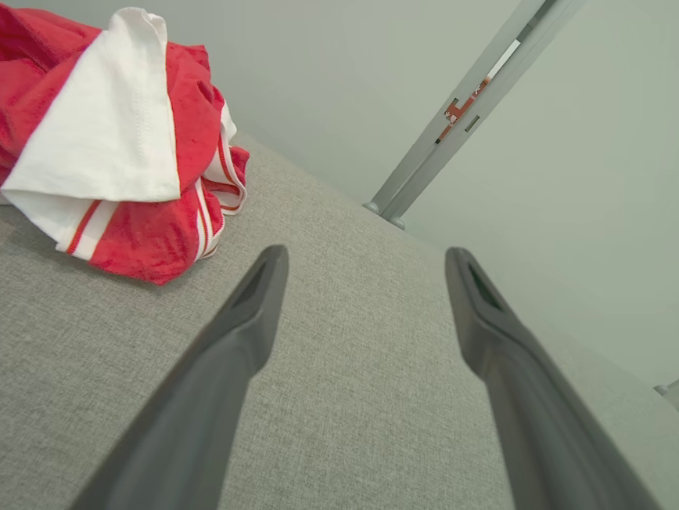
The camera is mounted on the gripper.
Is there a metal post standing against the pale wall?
Yes, a grey metal post with a slot runs up along the pale wall.
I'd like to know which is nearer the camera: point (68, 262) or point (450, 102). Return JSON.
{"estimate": "point (68, 262)"}
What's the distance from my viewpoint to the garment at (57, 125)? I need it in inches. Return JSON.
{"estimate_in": 7.4}
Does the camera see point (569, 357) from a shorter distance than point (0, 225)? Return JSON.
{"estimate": false}
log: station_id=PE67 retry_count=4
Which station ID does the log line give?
PE67
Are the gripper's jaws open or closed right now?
They are open.
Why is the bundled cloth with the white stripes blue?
The bundled cloth isn't blue; it is red with white parts.
